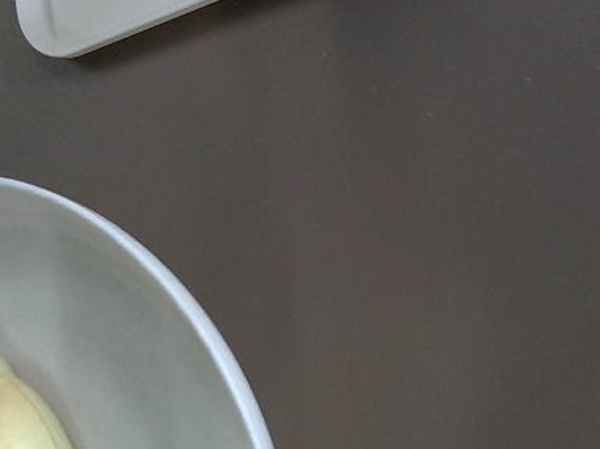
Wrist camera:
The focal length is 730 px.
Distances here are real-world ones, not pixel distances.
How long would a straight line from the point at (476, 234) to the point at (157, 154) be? My estimate is 0.166 meters.
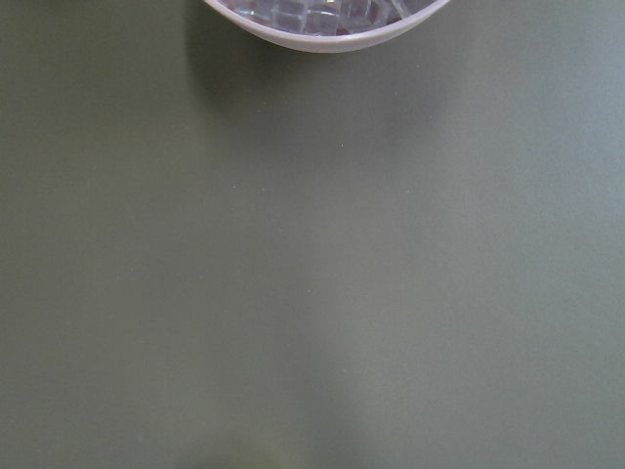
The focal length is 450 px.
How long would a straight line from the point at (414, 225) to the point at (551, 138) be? My estimate is 0.111 meters.
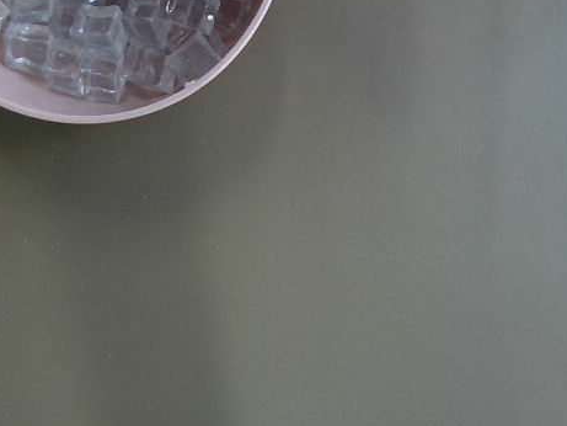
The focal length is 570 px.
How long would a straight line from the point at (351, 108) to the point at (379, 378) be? My estimate is 0.179 meters.
